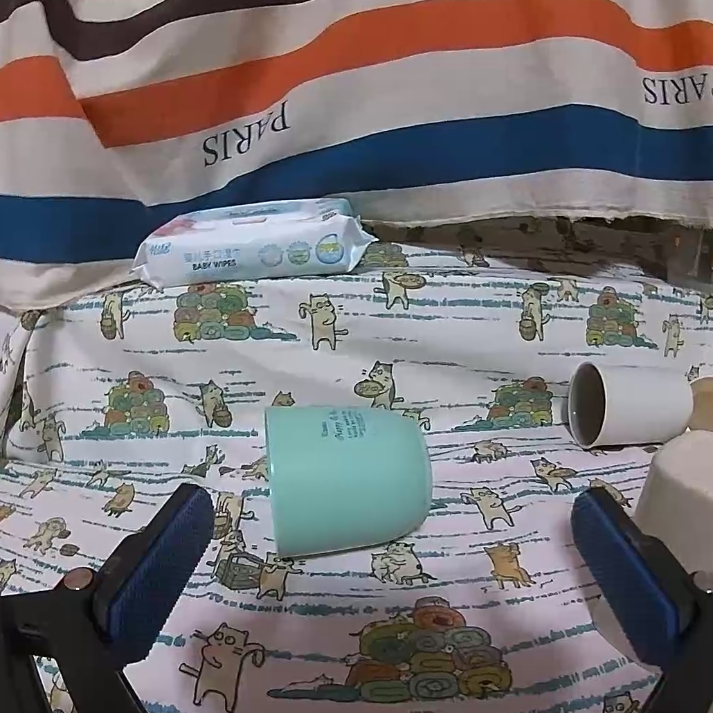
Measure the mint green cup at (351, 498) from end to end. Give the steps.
Real size ~ 8.2 cm
Endpoints: (344, 407), (355, 548)
Size in the image = sqrt((355 - 344)**2 + (548 - 407)**2) = 141 px
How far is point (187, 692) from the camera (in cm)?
13.6
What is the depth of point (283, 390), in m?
0.382
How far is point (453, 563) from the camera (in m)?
0.237
